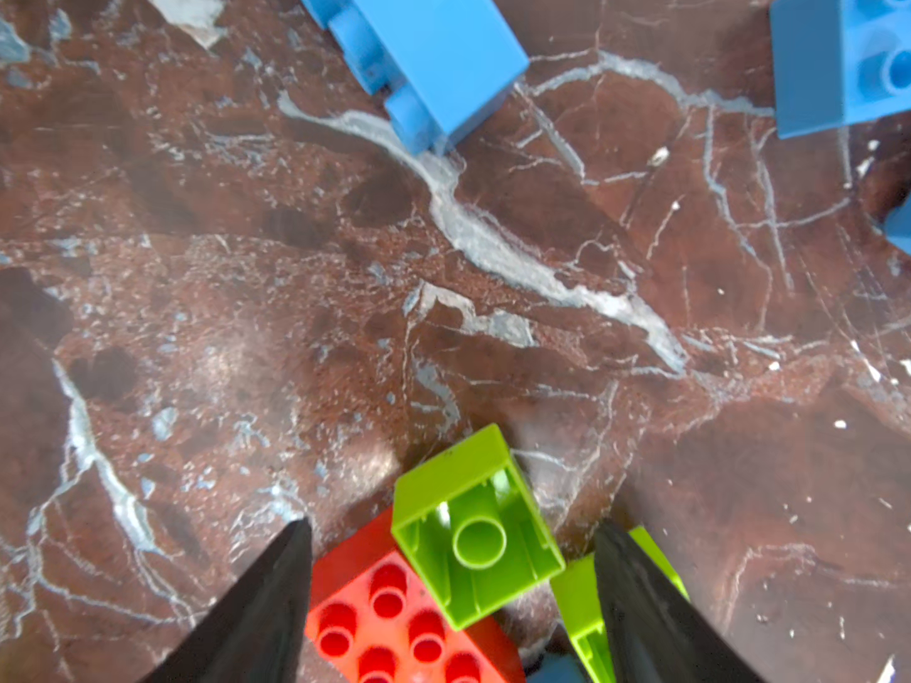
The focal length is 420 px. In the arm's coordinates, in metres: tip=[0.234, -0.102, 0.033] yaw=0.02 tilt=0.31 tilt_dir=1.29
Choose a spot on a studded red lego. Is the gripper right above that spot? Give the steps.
Studded red lego: at (380, 631)
Spot straight below the gripper: (444, 524)
Gap right in the picture ≈ -0.016 m
Gap up in the picture ≈ -0.031 m
Picture right, in the arm's axes = (cos(yaw), sin(yaw)) = (cos(0.02), sin(0.02)) = (1.000, 0.020)
Picture up, in the arm's axes = (-sin(yaw), cos(yaw)) = (-0.020, 1.000)
Move = gap right * picture right + gap up * picture up = -0.016 * (1.000, 0.020) + (-0.031) * (-0.020, 1.000) = (-0.015, -0.031) m
Goal = tip + move = (0.234, -0.102) + (-0.015, -0.031) = (0.219, -0.133) m
Length of the move = sqrt((-0.015)^2 + (-0.031)^2) = 0.034 m
Lined up (within 0.02 m)? 0.034 >= 0.02, so no
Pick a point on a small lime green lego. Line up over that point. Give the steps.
Small lime green lego: at (468, 527)
Spot straight below the gripper: (444, 524)
Gap right in the picture ≈ 0.007 m
Gap up in the picture ≈ -0.004 m
Picture right, in the arm's axes = (cos(yaw), sin(yaw)) = (cos(0.02), sin(0.02)) = (1.000, 0.020)
Picture up, in the arm's axes = (-sin(yaw), cos(yaw)) = (-0.020, 1.000)
Move = gap right * picture right + gap up * picture up = 0.007 * (1.000, 0.020) + (-0.004) * (-0.020, 1.000) = (0.007, -0.004) m
Goal = tip + move = (0.234, -0.102) + (0.007, -0.004) = (0.241, -0.106) m
Length of the move = sqrt(0.007^2 + (-0.004)^2) = 0.008 m
Already lined up (within 0.02 m)? 0.008 < 0.02, so yes
